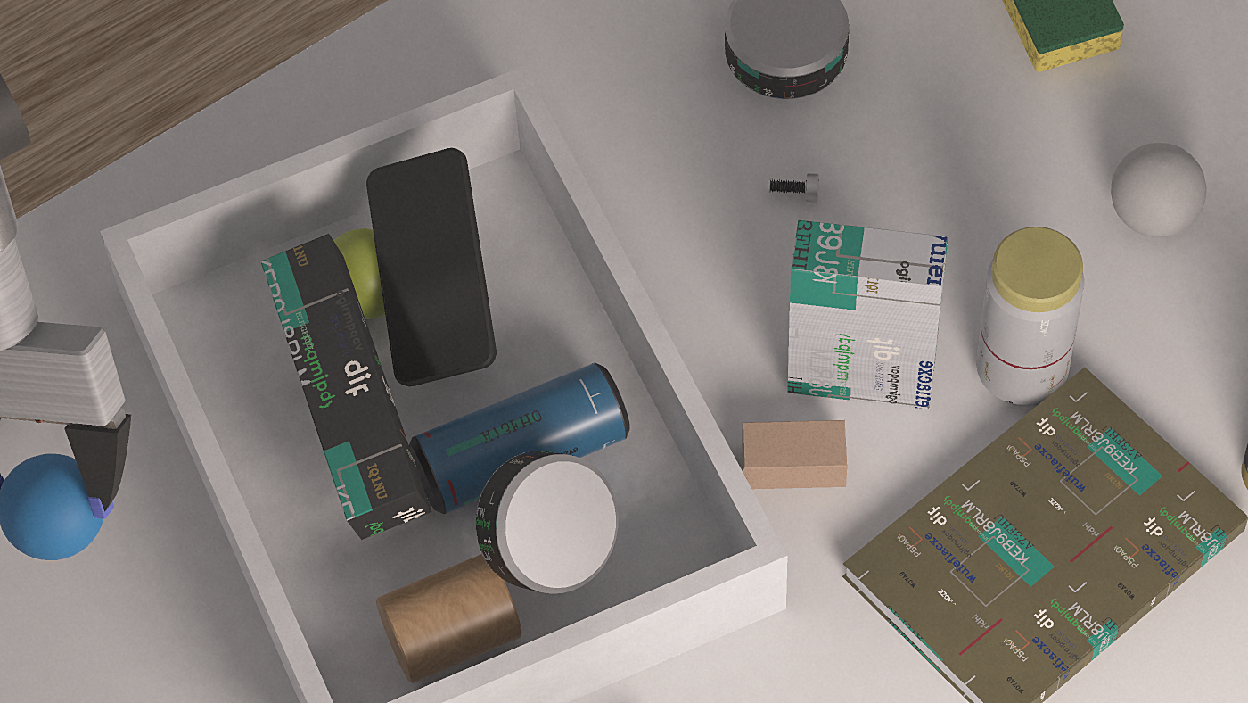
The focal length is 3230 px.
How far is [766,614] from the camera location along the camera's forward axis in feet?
6.605

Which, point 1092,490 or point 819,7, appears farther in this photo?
point 819,7

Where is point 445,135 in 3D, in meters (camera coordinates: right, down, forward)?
(-0.119, -0.144, 2.142)

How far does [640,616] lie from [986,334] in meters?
0.295

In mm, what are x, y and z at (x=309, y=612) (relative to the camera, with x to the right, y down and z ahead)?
(-197, 164, 2026)

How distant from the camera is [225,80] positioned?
119.87 inches

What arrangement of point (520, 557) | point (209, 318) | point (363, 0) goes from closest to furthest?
point (520, 557) → point (209, 318) → point (363, 0)

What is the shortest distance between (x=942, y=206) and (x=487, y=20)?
34.9cm

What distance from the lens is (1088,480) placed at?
2037mm

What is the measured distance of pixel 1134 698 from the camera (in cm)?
198.2

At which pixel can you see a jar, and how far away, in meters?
(1030, 315), 1.988 meters

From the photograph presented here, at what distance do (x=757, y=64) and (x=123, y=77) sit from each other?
1034 mm

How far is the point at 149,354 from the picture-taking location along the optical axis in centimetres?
210.0

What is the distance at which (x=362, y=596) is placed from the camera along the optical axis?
2030 mm

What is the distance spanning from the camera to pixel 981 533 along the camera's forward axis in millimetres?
2020

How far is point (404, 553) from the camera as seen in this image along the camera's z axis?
2044 millimetres

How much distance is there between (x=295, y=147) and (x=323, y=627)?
36.4 cm

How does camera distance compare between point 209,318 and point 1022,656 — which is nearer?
point 1022,656
